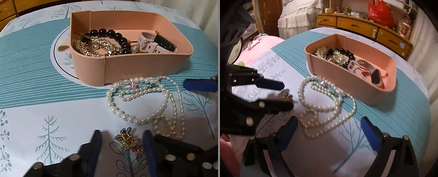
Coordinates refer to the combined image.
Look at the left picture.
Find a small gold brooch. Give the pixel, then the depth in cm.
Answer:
(128, 141), 11.4 cm

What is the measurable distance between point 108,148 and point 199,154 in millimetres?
91

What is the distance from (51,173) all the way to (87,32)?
22.7cm

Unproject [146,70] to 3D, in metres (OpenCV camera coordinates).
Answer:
(0.048, -0.024, 0.157)

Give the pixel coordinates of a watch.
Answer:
(159, 43)

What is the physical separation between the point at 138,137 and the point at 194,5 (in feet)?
1.667

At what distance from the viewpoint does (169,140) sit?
105mm

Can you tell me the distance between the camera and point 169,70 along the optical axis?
0.170 m

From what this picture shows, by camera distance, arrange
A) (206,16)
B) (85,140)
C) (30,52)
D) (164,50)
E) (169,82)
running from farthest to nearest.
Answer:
(206,16), (30,52), (169,82), (164,50), (85,140)

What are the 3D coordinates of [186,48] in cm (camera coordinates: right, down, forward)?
(12.3, -7.0, 17.1)

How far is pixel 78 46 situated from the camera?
161 millimetres

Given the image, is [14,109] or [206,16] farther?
[206,16]

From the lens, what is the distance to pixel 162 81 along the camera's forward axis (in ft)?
0.566

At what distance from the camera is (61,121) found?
13.4 cm

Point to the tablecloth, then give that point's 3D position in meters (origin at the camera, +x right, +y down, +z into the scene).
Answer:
[18, 90], at (-0.135, -0.001, 0.154)

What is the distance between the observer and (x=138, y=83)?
0.167 metres

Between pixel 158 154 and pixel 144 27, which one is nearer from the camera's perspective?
pixel 158 154

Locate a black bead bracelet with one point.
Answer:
(115,38)

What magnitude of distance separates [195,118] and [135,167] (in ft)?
0.353

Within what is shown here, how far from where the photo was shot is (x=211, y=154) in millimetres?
67

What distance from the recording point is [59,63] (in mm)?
182
